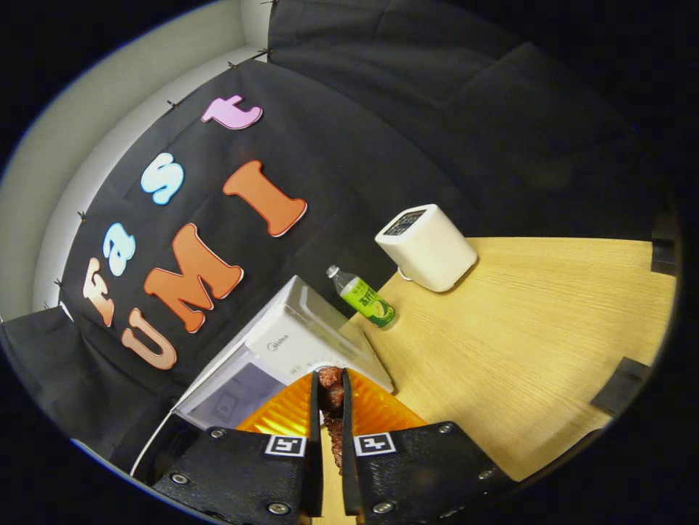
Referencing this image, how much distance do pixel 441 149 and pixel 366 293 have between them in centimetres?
63.6

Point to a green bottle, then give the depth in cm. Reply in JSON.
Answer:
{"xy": [365, 298], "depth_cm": 48.1}

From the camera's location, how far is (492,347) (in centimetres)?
24.7

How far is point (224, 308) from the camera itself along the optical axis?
0.72 metres

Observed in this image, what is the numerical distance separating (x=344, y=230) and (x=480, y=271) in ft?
1.54

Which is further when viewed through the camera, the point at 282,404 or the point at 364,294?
the point at 364,294

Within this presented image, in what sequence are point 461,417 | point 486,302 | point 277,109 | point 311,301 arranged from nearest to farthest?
point 461,417, point 486,302, point 311,301, point 277,109

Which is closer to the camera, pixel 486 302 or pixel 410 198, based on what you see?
pixel 486 302

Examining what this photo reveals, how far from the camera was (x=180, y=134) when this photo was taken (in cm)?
62.9

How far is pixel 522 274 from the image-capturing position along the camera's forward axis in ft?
0.97

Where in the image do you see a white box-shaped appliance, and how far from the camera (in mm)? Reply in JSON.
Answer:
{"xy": [427, 248], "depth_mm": 398}

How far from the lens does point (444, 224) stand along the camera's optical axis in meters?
0.40

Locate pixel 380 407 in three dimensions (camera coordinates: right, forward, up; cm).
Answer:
(1.6, 8.9, -7.6)

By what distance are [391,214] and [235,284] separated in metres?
0.59

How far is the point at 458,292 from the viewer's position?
40.7cm

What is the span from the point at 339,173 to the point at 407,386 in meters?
0.71

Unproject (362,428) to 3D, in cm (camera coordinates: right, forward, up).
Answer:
(0.7, 7.2, -7.5)

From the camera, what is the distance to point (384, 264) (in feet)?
2.57

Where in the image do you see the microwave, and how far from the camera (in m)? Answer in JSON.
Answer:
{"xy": [297, 345], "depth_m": 0.273}

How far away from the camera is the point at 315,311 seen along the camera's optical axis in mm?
369
